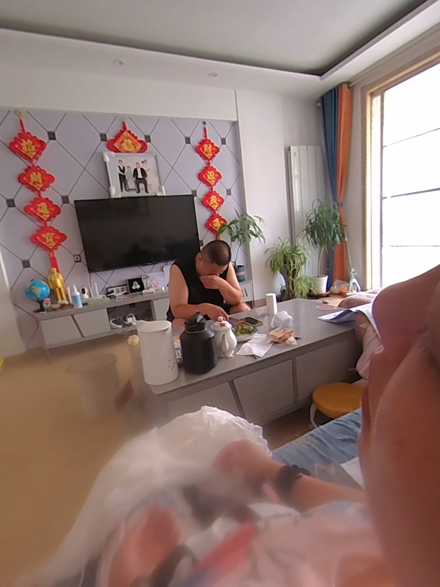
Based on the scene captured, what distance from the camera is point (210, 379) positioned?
1.212 m

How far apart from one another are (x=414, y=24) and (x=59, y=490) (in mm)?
3315

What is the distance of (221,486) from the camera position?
595 millimetres

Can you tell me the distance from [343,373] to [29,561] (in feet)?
5.191

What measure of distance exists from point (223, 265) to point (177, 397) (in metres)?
0.884

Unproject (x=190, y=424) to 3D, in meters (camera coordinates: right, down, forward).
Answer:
(-0.075, 0.338, 0.751)

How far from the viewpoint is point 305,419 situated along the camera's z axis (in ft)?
4.678

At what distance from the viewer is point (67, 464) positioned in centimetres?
147.6

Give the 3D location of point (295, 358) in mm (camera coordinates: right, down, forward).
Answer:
(363, 312, 1389)

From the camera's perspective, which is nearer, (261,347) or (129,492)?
(129,492)

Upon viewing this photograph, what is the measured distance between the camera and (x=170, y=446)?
693mm

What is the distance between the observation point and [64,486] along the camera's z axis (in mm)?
1401

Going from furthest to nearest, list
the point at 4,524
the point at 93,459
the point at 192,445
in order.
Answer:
the point at 93,459 > the point at 4,524 > the point at 192,445

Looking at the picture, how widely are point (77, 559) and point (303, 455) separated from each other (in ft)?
1.778

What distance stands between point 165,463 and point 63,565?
254mm

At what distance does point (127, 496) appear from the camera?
56.8cm

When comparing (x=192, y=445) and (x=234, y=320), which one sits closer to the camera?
(x=192, y=445)

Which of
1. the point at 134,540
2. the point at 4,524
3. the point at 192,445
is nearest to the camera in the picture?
the point at 134,540

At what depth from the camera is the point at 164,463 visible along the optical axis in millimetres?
645

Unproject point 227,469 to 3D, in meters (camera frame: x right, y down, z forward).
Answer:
(0.015, 0.369, 0.609)

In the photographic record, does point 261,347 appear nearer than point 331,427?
No

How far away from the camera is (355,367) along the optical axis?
150.9 centimetres

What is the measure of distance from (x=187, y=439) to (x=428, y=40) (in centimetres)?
277.4
